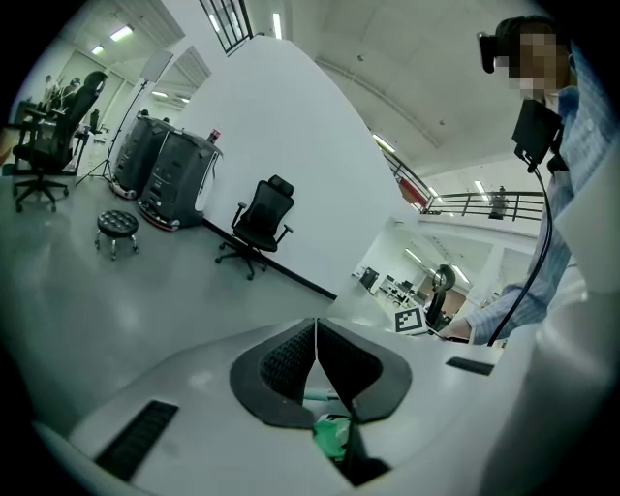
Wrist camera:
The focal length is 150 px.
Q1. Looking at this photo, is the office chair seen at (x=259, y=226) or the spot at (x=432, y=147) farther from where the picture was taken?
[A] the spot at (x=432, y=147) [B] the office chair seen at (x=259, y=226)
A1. [A]

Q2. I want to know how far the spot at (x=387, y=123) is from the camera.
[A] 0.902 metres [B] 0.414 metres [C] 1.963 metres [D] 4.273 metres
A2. [D]

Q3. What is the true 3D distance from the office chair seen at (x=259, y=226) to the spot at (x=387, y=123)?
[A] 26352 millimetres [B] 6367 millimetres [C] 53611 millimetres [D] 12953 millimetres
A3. [B]

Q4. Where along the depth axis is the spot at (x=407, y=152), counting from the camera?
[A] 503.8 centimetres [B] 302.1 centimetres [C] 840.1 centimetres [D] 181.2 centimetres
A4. [A]

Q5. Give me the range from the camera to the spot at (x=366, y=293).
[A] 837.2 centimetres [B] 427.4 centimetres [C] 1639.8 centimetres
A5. [B]

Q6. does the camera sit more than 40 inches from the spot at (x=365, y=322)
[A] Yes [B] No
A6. [A]

